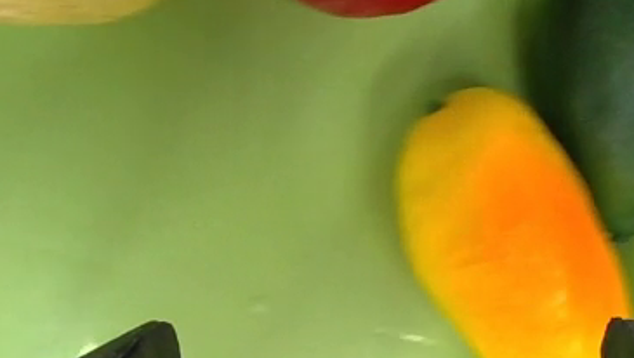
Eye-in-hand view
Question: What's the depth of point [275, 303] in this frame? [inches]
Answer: Approximately 10.0 in.

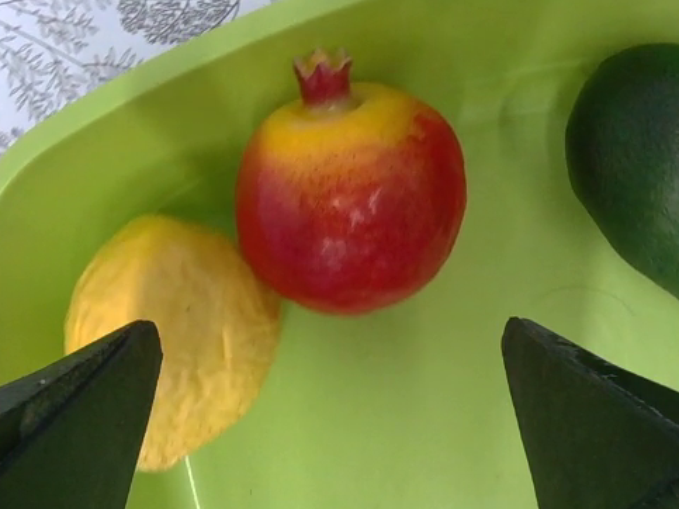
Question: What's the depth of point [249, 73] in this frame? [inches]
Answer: Approximately 7.0 in.

